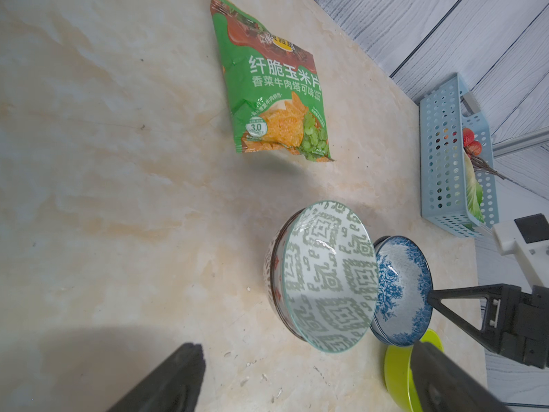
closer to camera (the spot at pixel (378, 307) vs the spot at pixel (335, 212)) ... the spot at pixel (335, 212)
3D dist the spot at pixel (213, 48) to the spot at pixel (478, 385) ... 29.9 cm
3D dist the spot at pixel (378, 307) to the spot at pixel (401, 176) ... 25.5 cm
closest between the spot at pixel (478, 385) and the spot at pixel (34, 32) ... the spot at pixel (478, 385)
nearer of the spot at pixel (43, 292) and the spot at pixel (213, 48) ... the spot at pixel (43, 292)
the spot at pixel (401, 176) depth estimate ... 42.1 cm
